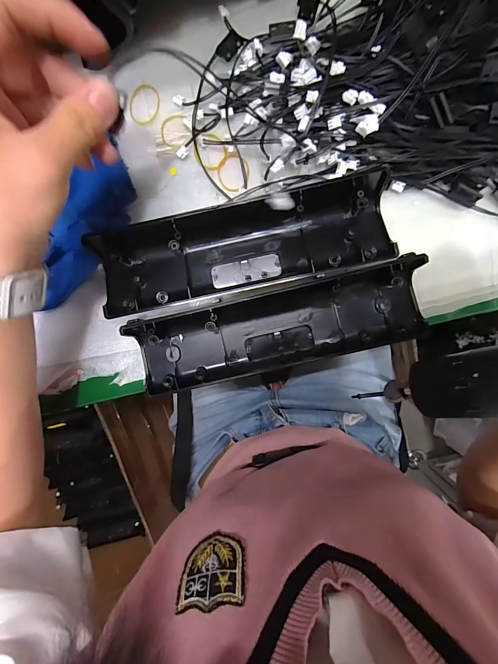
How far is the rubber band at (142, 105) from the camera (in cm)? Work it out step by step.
Endpoints: (144, 83), (144, 126)
Physical size ≈ 3.7 cm
Size in pixels = 126 - 83 = 43 px
Focal length ≈ 300 px
Distance from the camera = focal length * physical size / size in pixels = 300 * 3.7 / 43 = 25.8 cm
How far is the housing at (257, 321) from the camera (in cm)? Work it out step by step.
Endpoints: (123, 335), (428, 258)
Physical size ≈ 27.5 cm
Size in pixels = sqrt((428 - 123)^2 + (335 - 258)^2) = 315 px
Distance from the camera = focal length * physical size / size in pixels = 300 * 27.5 / 315 = 26.2 cm
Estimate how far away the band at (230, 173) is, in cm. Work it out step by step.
Endpoints: (232, 151), (232, 194)
Physical size ≈ 3.8 cm
Size in pixels = 194 - 151 = 43 px
Distance from the camera = focal length * physical size / size in pixels = 300 * 3.8 / 43 = 26.5 cm
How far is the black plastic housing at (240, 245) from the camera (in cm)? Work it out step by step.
Endpoints: (104, 279), (381, 213)
Physical size ≈ 24.3 cm
Size in pixels = sqrt((381 - 104)^2 + (279 - 213)^2) = 285 px
Distance from the camera = focal length * physical size / size in pixels = 300 * 24.3 / 285 = 25.6 cm
